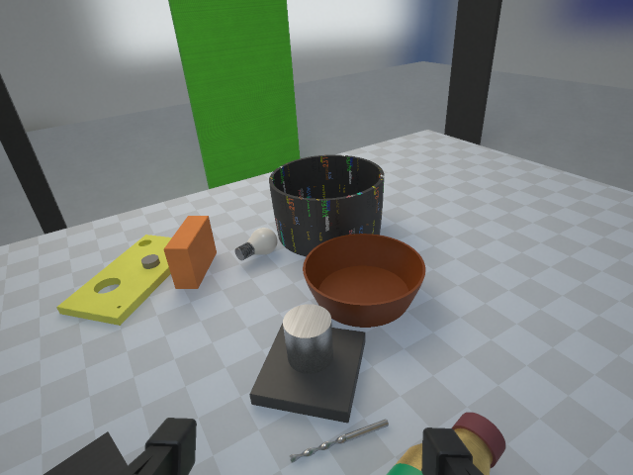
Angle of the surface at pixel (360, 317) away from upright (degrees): 19°
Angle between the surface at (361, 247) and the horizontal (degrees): 72°
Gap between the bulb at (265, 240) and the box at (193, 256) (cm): 3 centimeters
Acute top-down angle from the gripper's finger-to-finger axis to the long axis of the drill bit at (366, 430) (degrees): 21°
